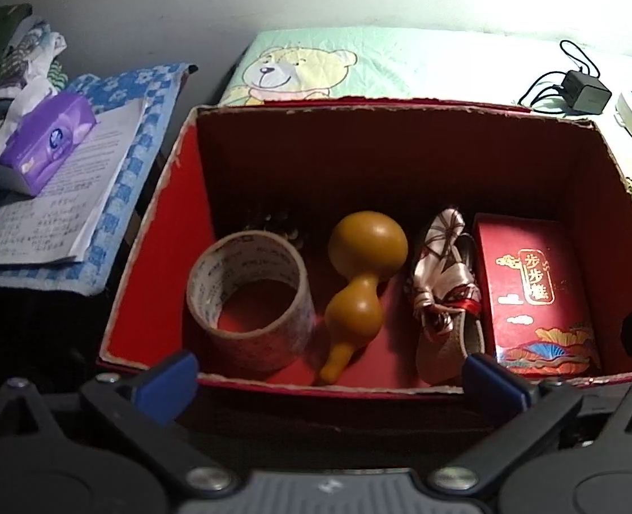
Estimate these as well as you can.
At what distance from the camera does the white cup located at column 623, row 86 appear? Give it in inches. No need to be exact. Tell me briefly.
No white cup in view, so I can't say.
Find a purple tissue pack. Give the pixel, then the depth in inches.
column 44, row 143, 17 inches
Where in the image do you see a red cardboard box, and how far from the camera (in inches)?
column 434, row 143, 11 inches
Find a tan gourd. Give the pixel, then the depth in inches.
column 360, row 279, 11 inches
How far from the camera would you say the spot at pixel column 350, row 38 is? Give it in inches. No need to be exact. Answer in a sentence.
The spot at pixel column 350, row 38 has a depth from the camera of 22 inches.
Locate a red gift box and estimate the distance from the camera (inches).
column 536, row 296, 10 inches
